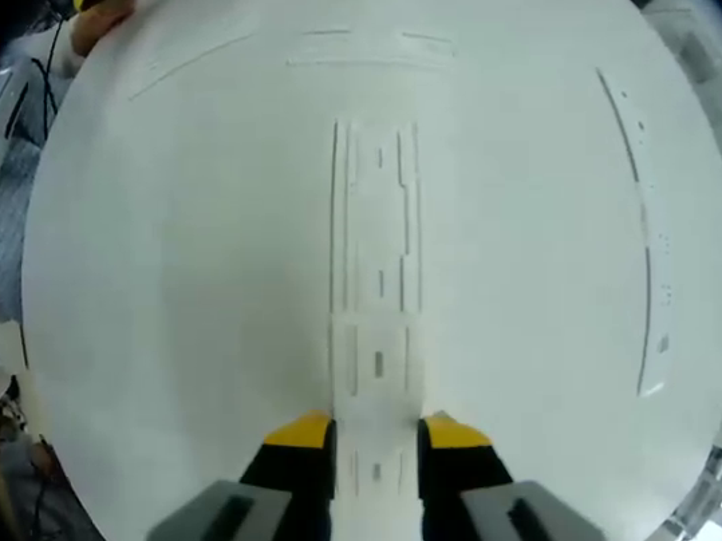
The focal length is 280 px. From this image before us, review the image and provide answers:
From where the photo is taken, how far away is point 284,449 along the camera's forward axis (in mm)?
74

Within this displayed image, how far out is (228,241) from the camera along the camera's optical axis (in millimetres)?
123

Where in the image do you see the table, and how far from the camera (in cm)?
(182, 289), 12.0 cm

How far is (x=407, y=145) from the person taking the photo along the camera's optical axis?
0.128m

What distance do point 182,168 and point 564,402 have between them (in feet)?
0.851

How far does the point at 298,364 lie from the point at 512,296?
0.358 ft

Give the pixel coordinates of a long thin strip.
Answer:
(650, 263)

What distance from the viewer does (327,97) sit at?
129 mm

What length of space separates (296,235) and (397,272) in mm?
48

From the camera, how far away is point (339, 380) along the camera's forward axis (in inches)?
4.74

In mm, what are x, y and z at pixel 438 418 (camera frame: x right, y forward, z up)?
(31, 99, -59)

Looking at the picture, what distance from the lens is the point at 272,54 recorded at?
0.425 ft

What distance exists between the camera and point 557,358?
126 millimetres

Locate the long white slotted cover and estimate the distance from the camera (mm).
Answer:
(377, 263), 123 mm

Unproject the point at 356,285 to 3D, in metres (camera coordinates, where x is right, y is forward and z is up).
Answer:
(-0.002, 0.123, -0.007)

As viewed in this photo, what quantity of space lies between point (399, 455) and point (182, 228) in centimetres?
15.5

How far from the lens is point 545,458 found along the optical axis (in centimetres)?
12.2
